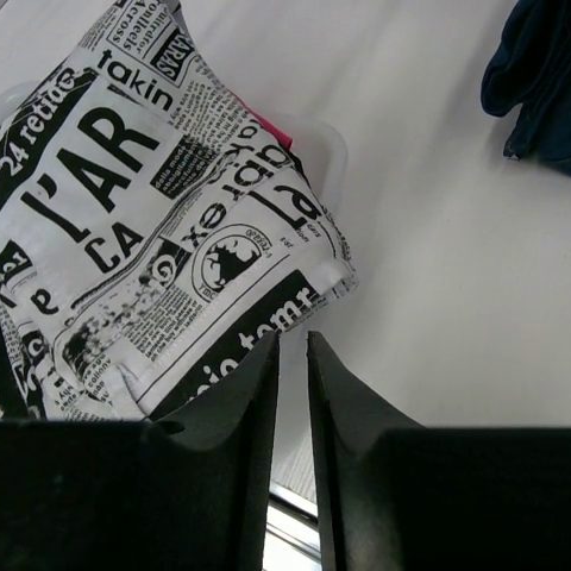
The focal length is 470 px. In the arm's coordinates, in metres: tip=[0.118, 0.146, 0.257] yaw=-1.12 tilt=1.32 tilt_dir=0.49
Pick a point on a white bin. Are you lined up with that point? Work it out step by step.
White bin: at (331, 145)
Going straight down, the gripper lands at: (352, 435)
Gap right in the image ≈ 0.003 m
Gap up in the image ≈ 0.202 m
Image right, in the arm's axes = (cos(yaw), sin(yaw)) = (cos(-1.12), sin(-1.12)) = (0.436, -0.900)
Image up, in the arm's axes = (-sin(yaw), cos(yaw)) = (0.900, 0.436)
Move = gap right * image right + gap up * image up = 0.003 * (0.436, -0.900) + 0.202 * (0.900, 0.436) = (0.183, 0.085) m
New position = tip + move = (0.118, 0.146) + (0.183, 0.085) = (0.301, 0.231) m
Length of the move = sqrt(0.183^2 + 0.085^2) = 0.202 m
Lined up (within 0.02 m)? 0.202 >= 0.02, so no
